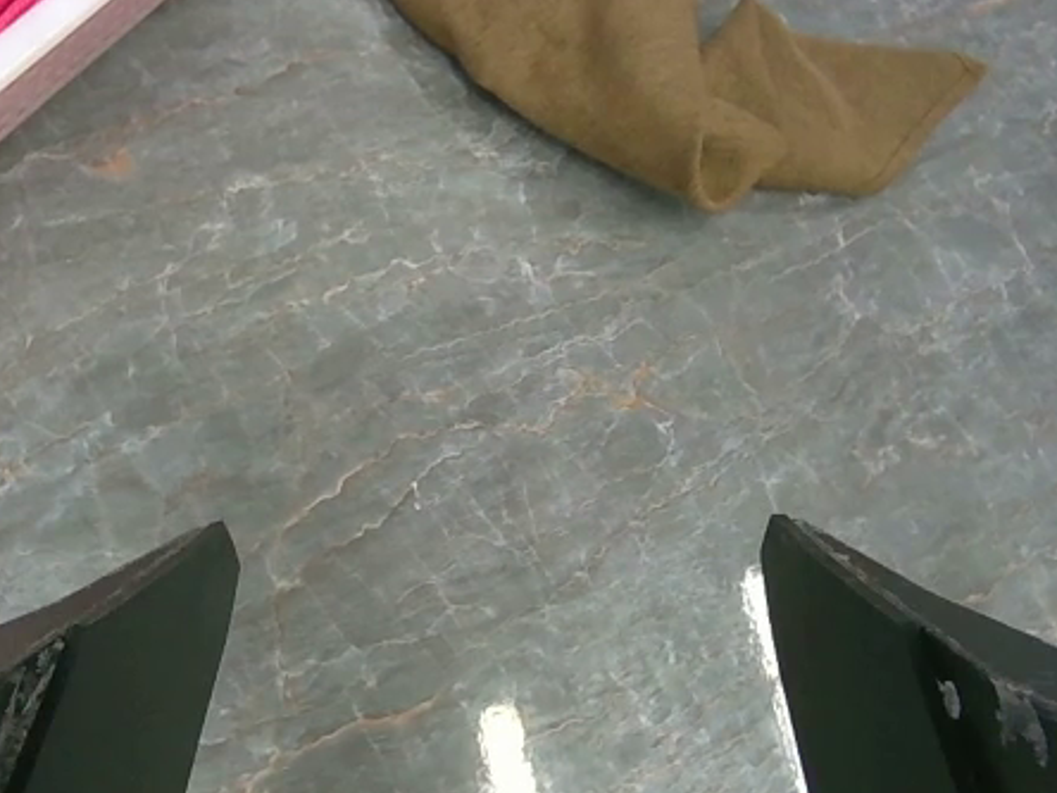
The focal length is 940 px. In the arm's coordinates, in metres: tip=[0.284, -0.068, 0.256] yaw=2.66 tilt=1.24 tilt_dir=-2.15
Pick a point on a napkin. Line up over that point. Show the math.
Napkin: pixel (648, 27)
Going straight down, the gripper lands at: (324, 676)
Offset right in the image: about 0.122 m
Offset up in the image: about 0.291 m
Image right, in the arm's axes = (cos(yaw), sin(yaw)) = (cos(2.66), sin(2.66)) = (-0.886, 0.463)
Image up, in the arm's axes = (-sin(yaw), cos(yaw)) = (-0.463, -0.886)
Move = offset right * image right + offset up * image up = 0.122 * (-0.886, 0.463) + 0.291 * (-0.463, -0.886) = (-0.243, -0.201) m
Goal = tip + move = (0.284, -0.068) + (-0.243, -0.201) = (0.041, -0.269) m
Distance to move = sqrt((-0.243)^2 + (-0.201)^2) = 0.315 m
Lined up already (within 0.02 m)? 0.315 >= 0.02, so no
